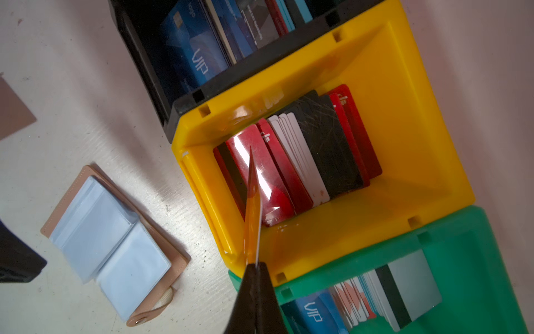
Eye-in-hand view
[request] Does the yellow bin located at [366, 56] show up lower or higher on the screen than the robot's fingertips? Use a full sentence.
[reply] In the frame, the yellow bin located at [366, 56] appears higher than the robot's fingertips.
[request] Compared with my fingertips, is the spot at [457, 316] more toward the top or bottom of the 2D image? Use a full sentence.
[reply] The spot at [457, 316] is nearer the bottom of the 2D image than the fingertips.
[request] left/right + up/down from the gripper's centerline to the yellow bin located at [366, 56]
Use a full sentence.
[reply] You point straight at the yellow bin after moving 0.077 metres right and 0.093 metres up.
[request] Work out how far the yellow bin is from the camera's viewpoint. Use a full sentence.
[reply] The distance between the lens and the yellow bin is 0.129 metres.
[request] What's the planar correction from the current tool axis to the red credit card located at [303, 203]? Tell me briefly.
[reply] The gripper should go 0.045 metres right and 0.021 metres down.
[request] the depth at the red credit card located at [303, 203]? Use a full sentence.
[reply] The red credit card located at [303, 203] appears at a camera distance of 0.177 metres.
